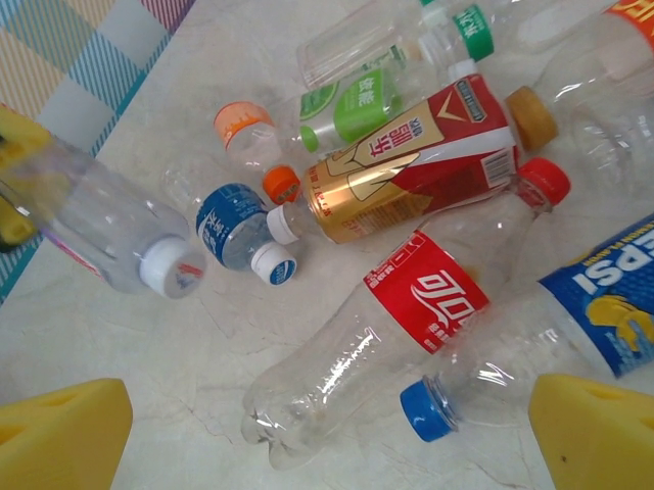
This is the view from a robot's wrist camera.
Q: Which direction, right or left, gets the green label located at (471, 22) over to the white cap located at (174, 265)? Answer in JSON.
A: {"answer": "left"}
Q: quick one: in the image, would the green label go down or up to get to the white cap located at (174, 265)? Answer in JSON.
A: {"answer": "down"}
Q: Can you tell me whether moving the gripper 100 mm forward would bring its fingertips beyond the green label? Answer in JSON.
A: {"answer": false}
